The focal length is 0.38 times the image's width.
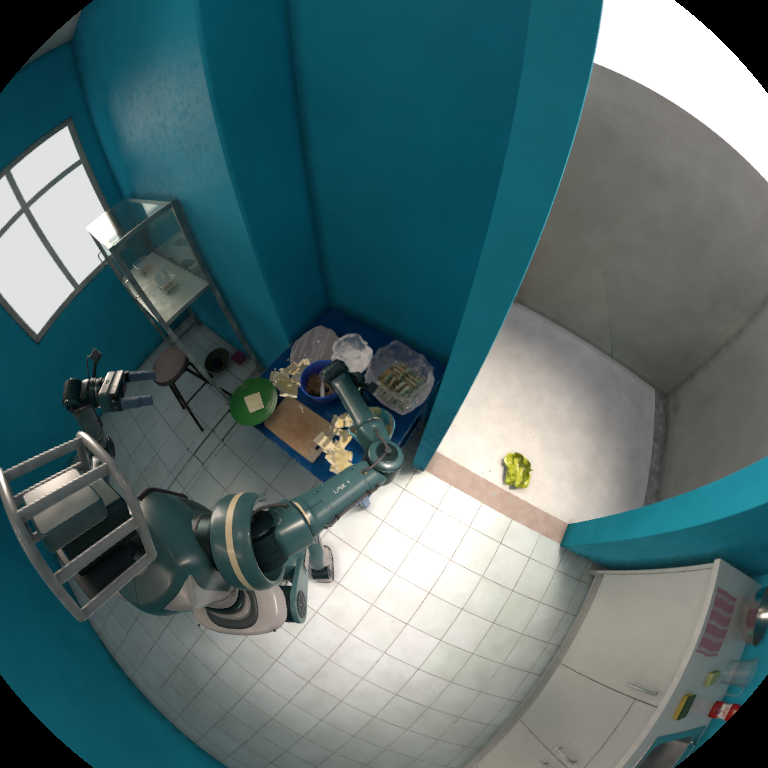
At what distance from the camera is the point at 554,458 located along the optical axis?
4.891 ft

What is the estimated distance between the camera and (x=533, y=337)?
194.8 cm

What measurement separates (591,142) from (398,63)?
4.574 feet

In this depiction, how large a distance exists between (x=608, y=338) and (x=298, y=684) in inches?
119.54

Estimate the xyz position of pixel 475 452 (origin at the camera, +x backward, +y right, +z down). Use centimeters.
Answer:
(-152.7, 50.8, 38.0)

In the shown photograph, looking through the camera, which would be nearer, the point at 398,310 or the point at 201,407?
the point at 398,310

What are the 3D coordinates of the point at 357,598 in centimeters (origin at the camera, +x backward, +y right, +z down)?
(-114.2, -12.9, 104.4)

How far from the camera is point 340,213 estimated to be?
32.12 inches

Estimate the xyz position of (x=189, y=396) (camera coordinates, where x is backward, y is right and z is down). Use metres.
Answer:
(-1.690, -1.340, 0.086)

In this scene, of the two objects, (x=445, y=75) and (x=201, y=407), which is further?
(x=201, y=407)

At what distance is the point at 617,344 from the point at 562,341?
0.492 metres

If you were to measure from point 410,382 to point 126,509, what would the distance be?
0.898 metres

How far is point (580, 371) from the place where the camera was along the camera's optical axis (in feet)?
5.913

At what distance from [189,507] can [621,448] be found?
7.479ft

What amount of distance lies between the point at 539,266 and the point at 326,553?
2.237 metres

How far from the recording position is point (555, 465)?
4.819ft

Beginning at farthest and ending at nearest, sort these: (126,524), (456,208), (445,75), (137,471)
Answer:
(137,471) > (456,208) > (445,75) > (126,524)

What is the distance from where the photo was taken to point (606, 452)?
4.882ft

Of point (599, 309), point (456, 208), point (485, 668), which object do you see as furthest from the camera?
point (599, 309)

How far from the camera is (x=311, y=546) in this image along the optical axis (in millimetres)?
1003

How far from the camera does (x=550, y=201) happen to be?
27.3 centimetres

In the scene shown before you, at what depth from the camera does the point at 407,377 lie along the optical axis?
1.027 metres

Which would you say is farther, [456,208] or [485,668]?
[485,668]
